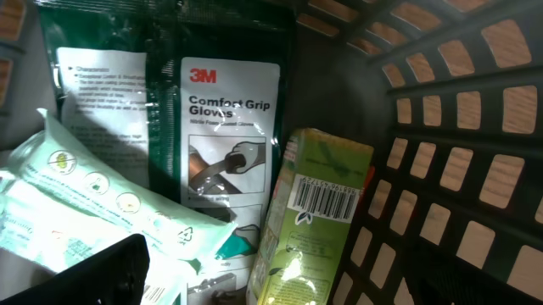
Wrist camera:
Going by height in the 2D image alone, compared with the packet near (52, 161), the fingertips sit lower.
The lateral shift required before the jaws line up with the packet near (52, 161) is 114 millimetres left.
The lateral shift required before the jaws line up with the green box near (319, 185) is 25 millimetres right.
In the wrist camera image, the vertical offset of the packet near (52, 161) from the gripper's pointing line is 6 millimetres up.
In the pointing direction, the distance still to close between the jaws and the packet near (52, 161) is 54 millimetres.
